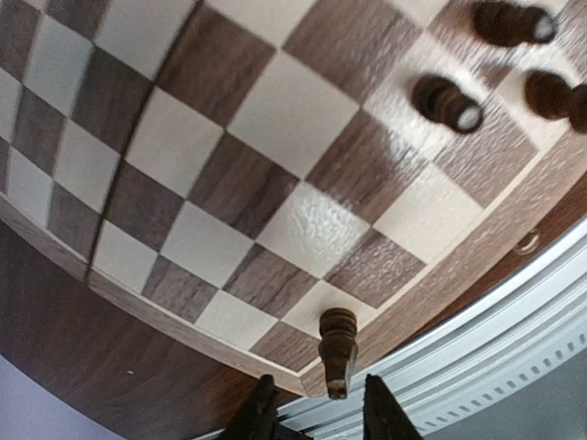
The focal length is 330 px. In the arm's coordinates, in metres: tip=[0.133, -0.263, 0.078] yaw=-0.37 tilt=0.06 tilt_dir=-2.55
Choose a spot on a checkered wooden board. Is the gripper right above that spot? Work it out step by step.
Checkered wooden board: pixel (281, 190)
Where the gripper would land: (325, 295)
Error right in the image ~ -0.016 m
Error up in the image ~ 0.046 m
Image right, in the arm's axes = (cos(yaw), sin(yaw)) = (cos(-0.37), sin(-0.37)) = (0.932, -0.362)
Image up, in the arm's axes = (-sin(yaw), cos(yaw)) = (0.362, 0.932)
Move = error right * image right + error up * image up = -0.016 * (0.932, -0.362) + 0.046 * (0.362, 0.932) = (0.002, 0.049) m
Goal = tip + move = (0.133, -0.263) + (0.002, 0.049) = (0.135, -0.214) m
Length of the move = sqrt(0.002**2 + 0.049**2) = 0.049 m
Lined up (within 0.02 m)? 0.049 >= 0.02, so no
